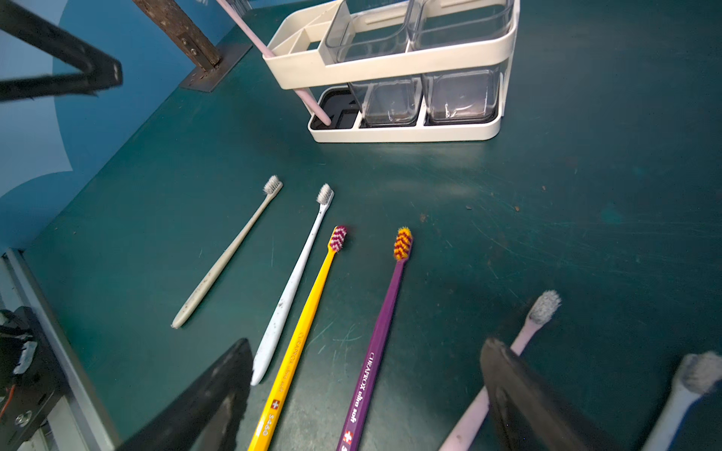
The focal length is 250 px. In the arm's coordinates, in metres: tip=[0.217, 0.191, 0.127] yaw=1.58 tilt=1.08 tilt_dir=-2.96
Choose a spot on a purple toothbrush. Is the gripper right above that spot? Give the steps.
Purple toothbrush: at (352, 431)
Going straight down, the gripper lands at: (410, 373)
Gap right in the picture ≈ -0.042 m
Gap up in the picture ≈ -0.033 m
Picture right, in the arm's axes = (cos(yaw), sin(yaw)) = (cos(1.58), sin(1.58)) = (-0.009, 1.000)
Picture up, in the arm's axes = (-sin(yaw), cos(yaw)) = (-1.000, -0.009)
Move = gap right × picture right + gap up × picture up = -0.042 × (-0.009, 1.000) + (-0.033) × (-1.000, -0.009) = (0.033, -0.042) m
Target = tip + move = (0.217, 0.191) + (0.033, -0.042) = (0.250, 0.149) m
Length of the move = √(0.033² + (-0.042)²) = 0.053 m
Lined up (within 0.02 m)? 0.053 ≥ 0.02, so no
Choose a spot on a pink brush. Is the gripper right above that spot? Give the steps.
Pink brush: at (467, 431)
Going straight down, the gripper lands at: (410, 373)
Gap right in the picture ≈ 0.034 m
Gap up in the picture ≈ -0.030 m
Picture right, in the arm's axes = (cos(yaw), sin(yaw)) = (cos(1.58), sin(1.58)) = (-0.009, 1.000)
Picture up, in the arm's axes = (-sin(yaw), cos(yaw)) = (-1.000, -0.009)
Move = gap right × picture right + gap up × picture up = 0.034 × (-0.009, 1.000) + (-0.030) × (-1.000, -0.009) = (0.030, 0.034) m
Target = tip + move = (0.217, 0.191) + (0.030, 0.034) = (0.247, 0.225) m
Length of the move = √(0.030² + 0.034²) = 0.045 m
Lined up (within 0.02 m)? 0.045 ≥ 0.02, so no
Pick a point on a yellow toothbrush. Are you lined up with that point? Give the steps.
Yellow toothbrush: at (276, 398)
Going straight down, the gripper lands at: (410, 373)
Gap right in the picture ≈ -0.105 m
Gap up in the picture ≈ -0.016 m
Picture right, in the arm's axes = (cos(yaw), sin(yaw)) = (cos(1.58), sin(1.58)) = (-0.009, 1.000)
Picture up, in the arm's axes = (-sin(yaw), cos(yaw)) = (-1.000, -0.009)
Move = gap right × picture right + gap up × picture up = -0.105 × (-0.009, 1.000) + (-0.016) × (-1.000, -0.009) = (0.017, -0.105) m
Target = tip + move = (0.217, 0.191) + (0.017, -0.105) = (0.234, 0.086) m
Length of the move = √(0.017² + (-0.105)²) = 0.106 m
Lined up (within 0.02 m)? 0.106 ≥ 0.02, so no
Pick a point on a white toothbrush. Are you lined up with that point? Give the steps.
White toothbrush: at (274, 185)
Going straight down, the gripper lands at: (410, 373)
Gap right in the picture ≈ -0.150 m
Gap up in the picture ≈ 0.190 m
Picture right, in the arm's axes = (cos(yaw), sin(yaw)) = (cos(1.58), sin(1.58)) = (-0.009, 1.000)
Picture up, in the arm's axes = (-sin(yaw), cos(yaw)) = (-1.000, -0.009)
Move = gap right × picture right + gap up × picture up = -0.150 × (-0.009, 1.000) + 0.190 × (-1.000, -0.009) = (-0.189, -0.152) m
Target = tip + move = (0.217, 0.191) + (-0.189, -0.152) = (0.028, 0.039) m
Length of the move = √((-0.189)² + (-0.152)²) = 0.243 m
Lined up (within 0.02 m)? 0.243 ≥ 0.02, so no
